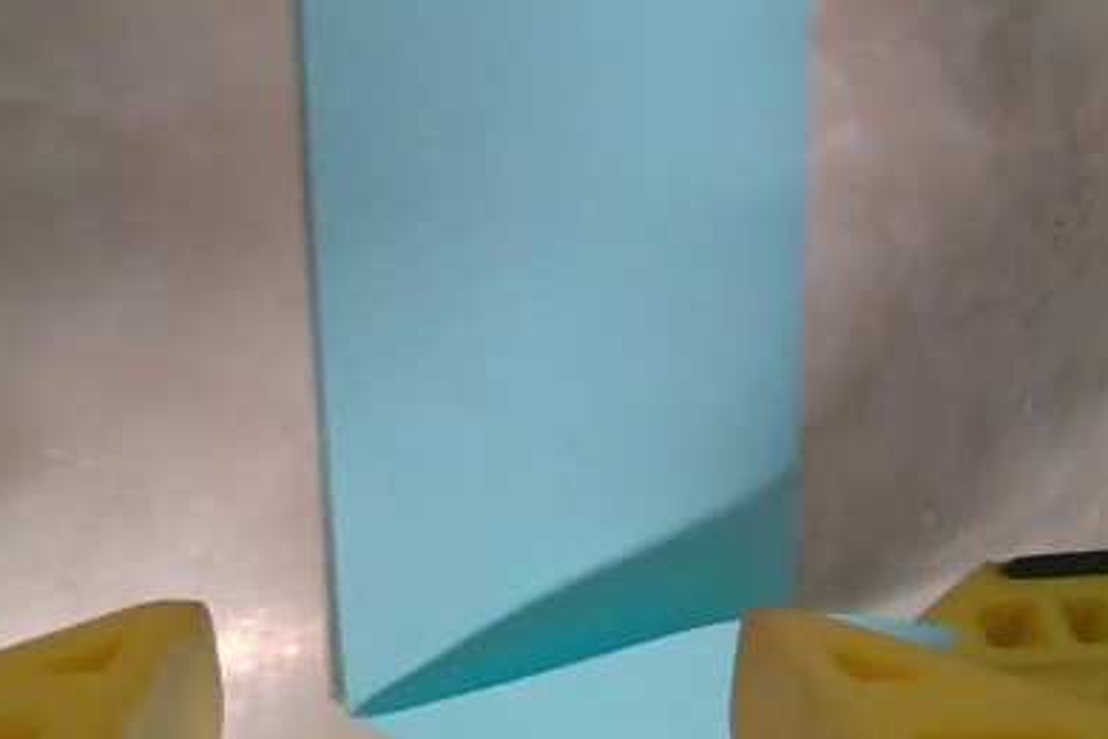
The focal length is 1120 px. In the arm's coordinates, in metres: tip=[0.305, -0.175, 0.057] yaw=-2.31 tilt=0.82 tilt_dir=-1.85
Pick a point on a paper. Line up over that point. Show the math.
Paper: pixel (558, 95)
Spot straight below the gripper: (204, 522)
Gap right in the picture ~ 0.055 m
Gap up in the picture ~ 0.048 m
Picture right, in the arm's axes = (cos(yaw), sin(yaw)) = (cos(-2.31), sin(-2.31)) = (-0.674, -0.739)
Picture up, in the arm's axes = (-sin(yaw), cos(yaw)) = (0.739, -0.674)
Move = gap right * picture right + gap up * picture up = 0.055 * (-0.674, -0.739) + 0.048 * (0.739, -0.674) = (-0.002, -0.073) m
Goal = tip + move = (0.305, -0.175) + (-0.002, -0.073) = (0.303, -0.248) m
Length of the move = sqrt((-0.002)**2 + (-0.073)**2) = 0.073 m
Already lined up (within 0.02 m)? 0.073 >= 0.02, so no
